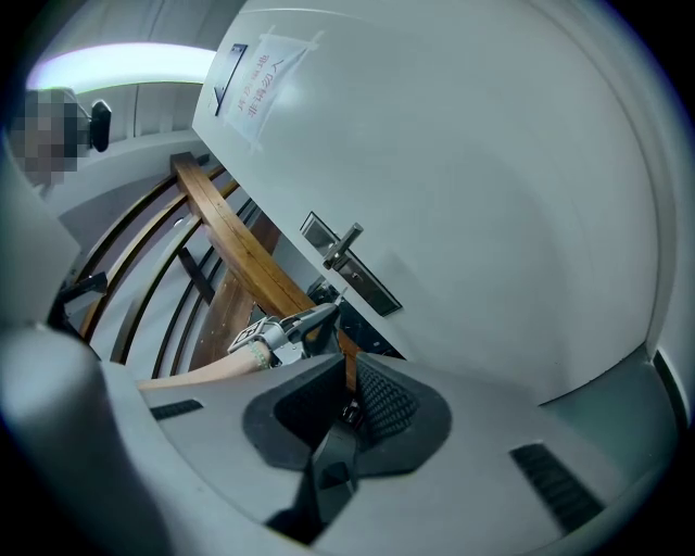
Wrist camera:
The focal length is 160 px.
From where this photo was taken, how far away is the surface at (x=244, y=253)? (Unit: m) Approx. 0.69 m
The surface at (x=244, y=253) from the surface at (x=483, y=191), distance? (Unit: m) Approx. 0.86 m
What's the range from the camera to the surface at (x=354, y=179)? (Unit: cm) Approx. 32 cm
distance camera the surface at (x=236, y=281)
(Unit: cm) Approx. 75 cm
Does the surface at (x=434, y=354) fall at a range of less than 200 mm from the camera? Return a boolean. False
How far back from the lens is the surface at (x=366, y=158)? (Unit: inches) Approx. 11 in
